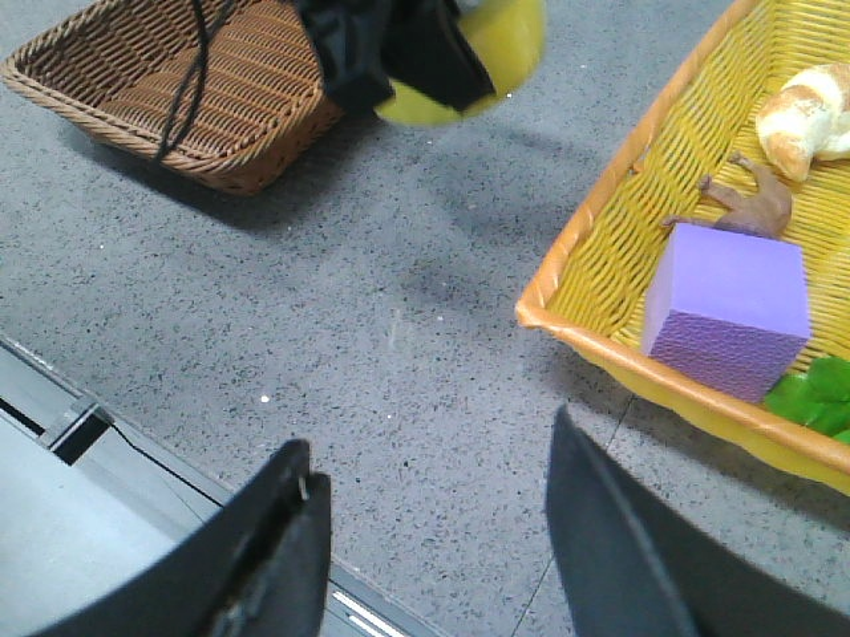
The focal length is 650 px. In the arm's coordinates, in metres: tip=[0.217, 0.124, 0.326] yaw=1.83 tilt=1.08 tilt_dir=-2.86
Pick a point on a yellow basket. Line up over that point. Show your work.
Yellow basket: at (586, 292)
Going straight down, the gripper lands: below the picture
Gap right in the picture ~ 0.074 m
Gap up in the picture ~ 0.176 m
Picture right, in the arm's axes = (cos(yaw), sin(yaw)) = (cos(1.83), sin(1.83)) = (-0.256, 0.967)
Picture up, in the arm's axes = (-sin(yaw), cos(yaw)) = (-0.967, -0.256)
Move = gap right * picture right + gap up * picture up = 0.074 * (-0.256, 0.967) + 0.176 * (-0.967, -0.256) = (-0.189, 0.027) m
Target = tip + move = (0.217, 0.124) + (-0.189, 0.027) = (0.028, 0.151) m
Distance to move = sqrt((-0.189)**2 + 0.027**2) = 0.191 m
Lined up before moving (within 0.02 m)? 0.191 >= 0.02, so no
